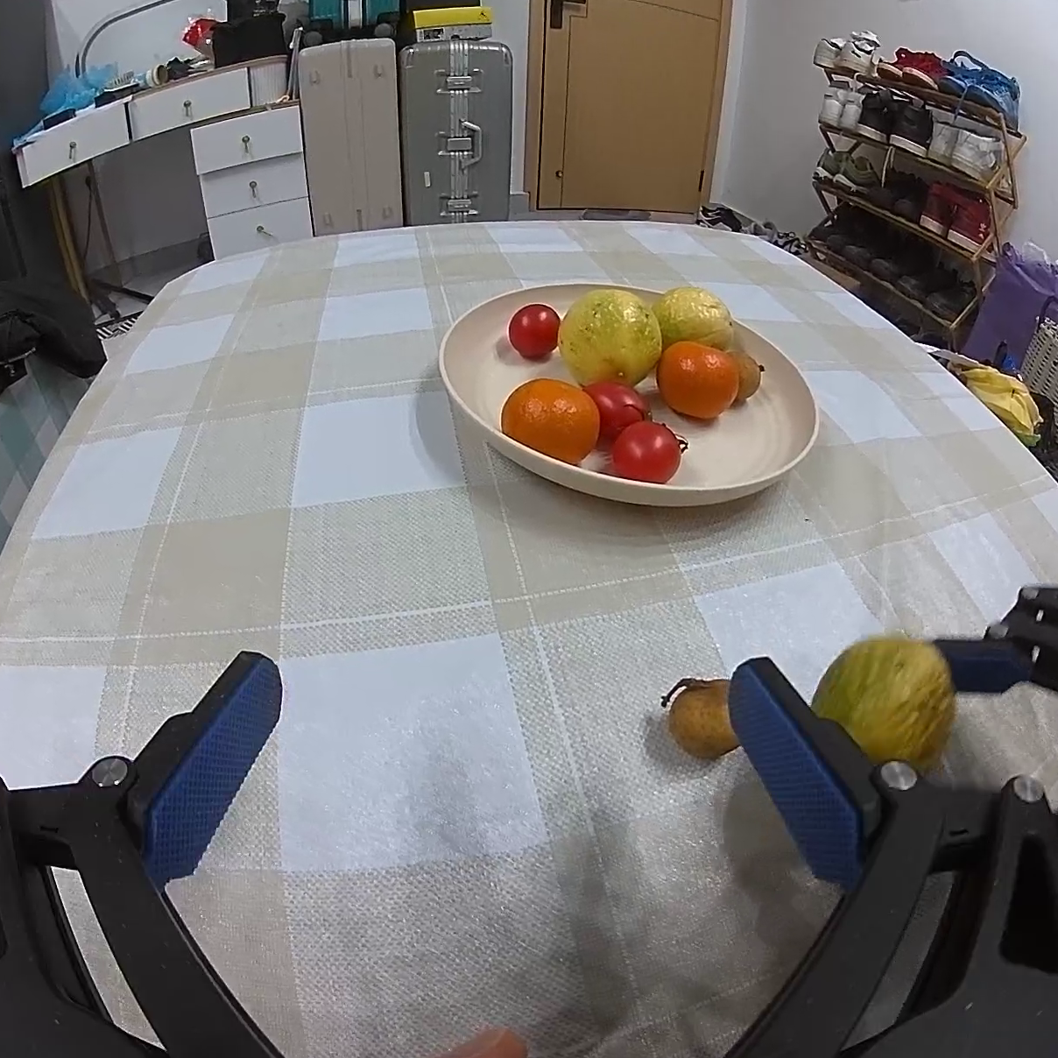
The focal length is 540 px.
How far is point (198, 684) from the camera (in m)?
0.196
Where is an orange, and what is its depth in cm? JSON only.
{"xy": [549, 416], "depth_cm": 26.4}
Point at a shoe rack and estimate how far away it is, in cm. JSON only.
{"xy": [899, 158], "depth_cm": 132.3}
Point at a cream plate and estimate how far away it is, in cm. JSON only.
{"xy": [744, 452], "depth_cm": 30.7}
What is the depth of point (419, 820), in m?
0.165
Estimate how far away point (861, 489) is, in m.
0.296
